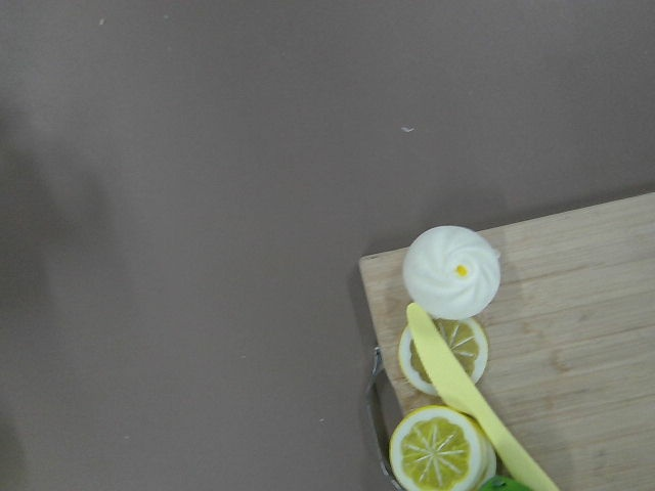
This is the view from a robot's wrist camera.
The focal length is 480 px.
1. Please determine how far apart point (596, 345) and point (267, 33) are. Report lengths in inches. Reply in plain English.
Point (596, 345) and point (267, 33) sit about 12.4in from each other.
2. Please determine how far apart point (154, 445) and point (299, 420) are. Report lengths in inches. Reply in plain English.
Point (154, 445) and point (299, 420) sit about 4.1in from each other.
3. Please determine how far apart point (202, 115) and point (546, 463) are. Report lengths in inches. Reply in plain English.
Point (202, 115) and point (546, 463) sit about 13.3in from each other.
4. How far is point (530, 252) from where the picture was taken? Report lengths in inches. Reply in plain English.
In this image, the depth of point (530, 252) is roughly 12.6in.
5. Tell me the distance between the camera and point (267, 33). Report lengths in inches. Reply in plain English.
The z-distance from the camera to point (267, 33) is 13.6in.
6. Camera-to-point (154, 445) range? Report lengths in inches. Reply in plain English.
The camera sees point (154, 445) at a depth of 13.3in.
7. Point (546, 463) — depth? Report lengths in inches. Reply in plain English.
The distance from the camera to point (546, 463) comes out to 12.4in.
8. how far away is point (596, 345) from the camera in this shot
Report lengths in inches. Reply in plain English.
Point (596, 345) lies at roughly 12.4in from the camera.
